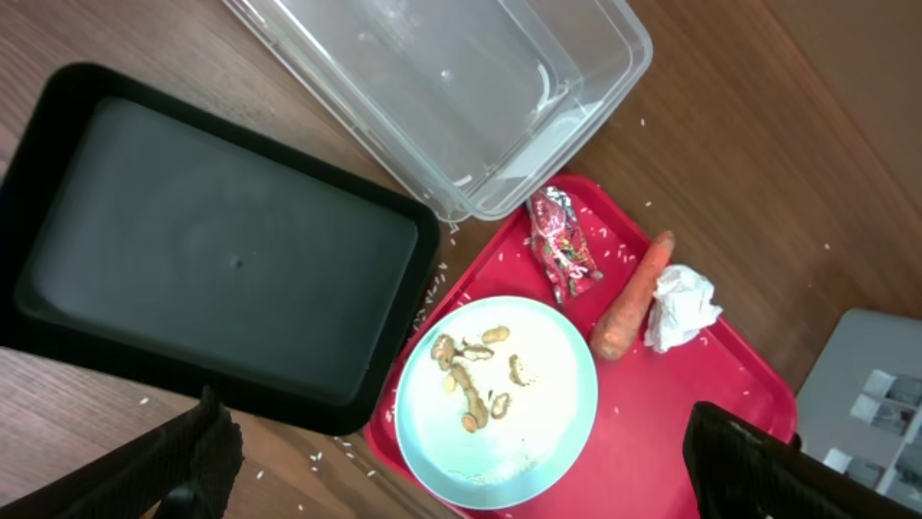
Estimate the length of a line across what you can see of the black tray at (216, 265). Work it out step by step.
Physical size ≈ 19.4 cm
Edges: (153, 383), (256, 135)
Apparent size = sqrt((256 - 153)^2 + (383 - 135)^2) = 269 px
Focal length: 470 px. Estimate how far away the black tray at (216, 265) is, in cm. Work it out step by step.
Distance = focal length * physical size / apparent size = 470 * 19.4 / 269 = 33.9 cm
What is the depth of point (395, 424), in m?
0.372
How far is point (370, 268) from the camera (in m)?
0.381
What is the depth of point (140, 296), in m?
0.336
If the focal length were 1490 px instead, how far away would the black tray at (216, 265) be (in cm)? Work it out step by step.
Distance = focal length * physical size / apparent size = 1490 * 19.4 / 269 = 107.5 cm
